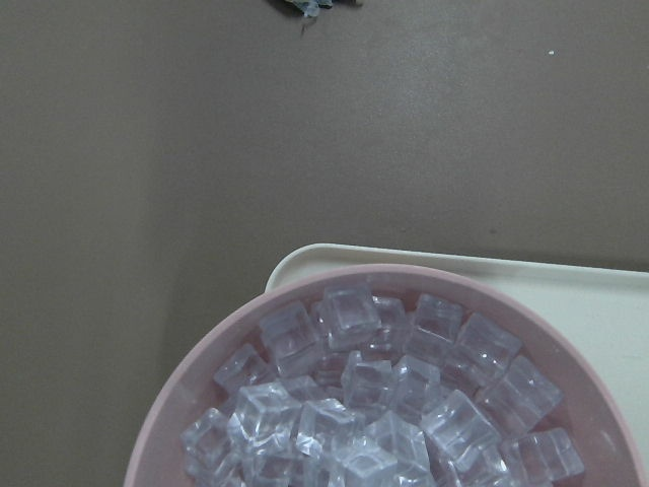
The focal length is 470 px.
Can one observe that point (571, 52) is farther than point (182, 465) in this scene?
Yes

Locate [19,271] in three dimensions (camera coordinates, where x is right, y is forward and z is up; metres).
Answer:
(-0.189, 0.289, -0.018)

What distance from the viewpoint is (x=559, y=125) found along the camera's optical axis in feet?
0.971

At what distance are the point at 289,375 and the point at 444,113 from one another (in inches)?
7.45

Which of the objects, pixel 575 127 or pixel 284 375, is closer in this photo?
pixel 284 375

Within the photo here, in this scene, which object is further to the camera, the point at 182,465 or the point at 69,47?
the point at 69,47

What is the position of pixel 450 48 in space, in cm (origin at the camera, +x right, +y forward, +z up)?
(8.1, 30.2, 12.5)

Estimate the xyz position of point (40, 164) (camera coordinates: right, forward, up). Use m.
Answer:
(-0.181, 0.297, 0.049)

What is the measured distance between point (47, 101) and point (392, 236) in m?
0.238

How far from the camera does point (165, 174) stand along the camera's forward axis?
0.295 metres

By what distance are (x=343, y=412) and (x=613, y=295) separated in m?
0.183

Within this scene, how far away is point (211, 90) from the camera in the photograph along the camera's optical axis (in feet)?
0.988

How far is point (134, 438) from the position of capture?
277 millimetres

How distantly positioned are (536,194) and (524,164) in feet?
0.065

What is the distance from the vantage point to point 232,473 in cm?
21.7

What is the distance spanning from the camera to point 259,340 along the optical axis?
208mm

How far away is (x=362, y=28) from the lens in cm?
30.5

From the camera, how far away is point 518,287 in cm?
28.1

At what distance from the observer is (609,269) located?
0.931 ft

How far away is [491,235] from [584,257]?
5.8 centimetres

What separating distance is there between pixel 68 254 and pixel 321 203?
0.525 feet
